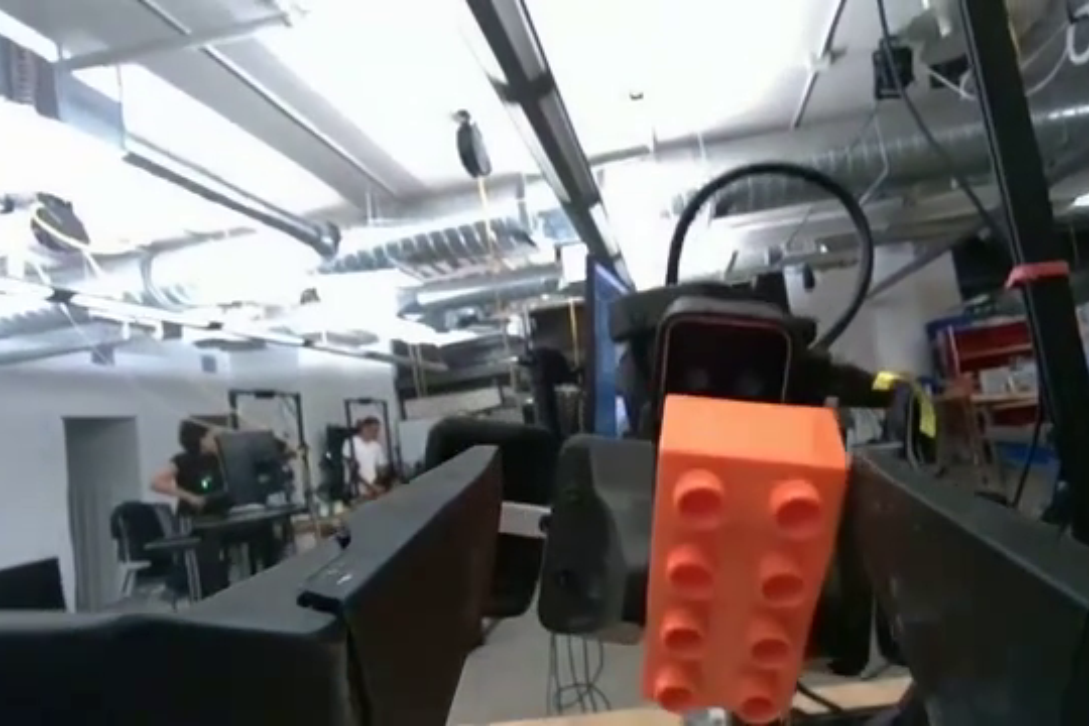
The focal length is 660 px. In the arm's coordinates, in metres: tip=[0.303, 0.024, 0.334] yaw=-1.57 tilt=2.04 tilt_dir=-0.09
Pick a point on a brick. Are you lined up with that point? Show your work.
Brick: at (747, 553)
Where the gripper would land, going straight down: (684, 483)
Offset right in the image ≈ 0.009 m
Offset up in the image ≈ 0.009 m, after correcting for the viewing angle (in raw pixels, the point is below the landing spot)
Image right, in the arm's axes = (cos(yaw), sin(yaw)) = (cos(-1.57), sin(-1.57)) = (0.001, -1.000)
Image up, in the arm's axes = (-sin(yaw), cos(yaw)) = (1.000, 0.001)
Move = offset right × image right + offset up × image up = 0.009 × (0.001, -1.000) + 0.009 × (1.000, 0.001) = (0.009, -0.009) m
New position = tip + move = (0.303, 0.024) + (0.009, -0.009) = (0.312, 0.015) m
Length of the move = √(0.009² + (-0.009)²) = 0.013 m
Lined up (within 0.02 m)? 0.013 < 0.02, so yes
